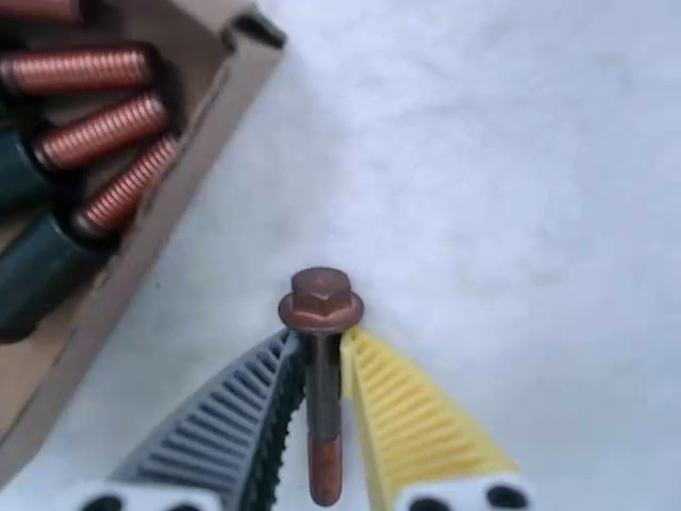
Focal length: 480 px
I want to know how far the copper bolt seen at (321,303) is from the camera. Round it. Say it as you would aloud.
twelve centimetres

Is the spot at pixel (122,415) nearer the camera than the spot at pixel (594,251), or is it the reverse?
the spot at pixel (594,251)

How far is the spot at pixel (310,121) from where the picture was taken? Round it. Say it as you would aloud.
thirteen centimetres

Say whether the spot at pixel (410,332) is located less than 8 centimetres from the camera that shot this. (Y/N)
N

